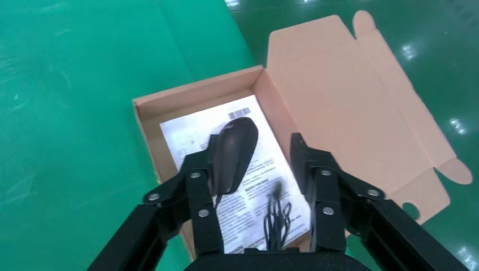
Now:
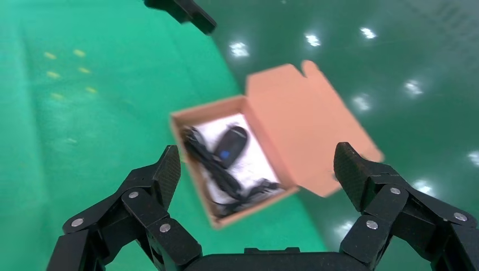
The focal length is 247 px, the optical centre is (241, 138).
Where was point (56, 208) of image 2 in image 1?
out of view
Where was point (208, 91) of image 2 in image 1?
[200, 55]
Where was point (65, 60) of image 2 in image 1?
out of view
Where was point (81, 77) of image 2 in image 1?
out of view
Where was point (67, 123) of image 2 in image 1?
out of view
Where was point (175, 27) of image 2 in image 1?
out of view
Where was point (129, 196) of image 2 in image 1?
on the gripper
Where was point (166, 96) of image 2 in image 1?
[130, 62]
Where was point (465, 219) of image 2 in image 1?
on the gripper
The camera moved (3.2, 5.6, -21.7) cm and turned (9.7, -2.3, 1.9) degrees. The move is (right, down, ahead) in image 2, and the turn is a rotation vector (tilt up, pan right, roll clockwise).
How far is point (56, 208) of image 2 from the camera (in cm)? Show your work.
Match in image 1: out of view, so can't triangulate
Depth ≈ 41.1 cm
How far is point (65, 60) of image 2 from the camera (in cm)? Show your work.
Match in image 1: out of view, so can't triangulate
Depth ≈ 55.5 cm
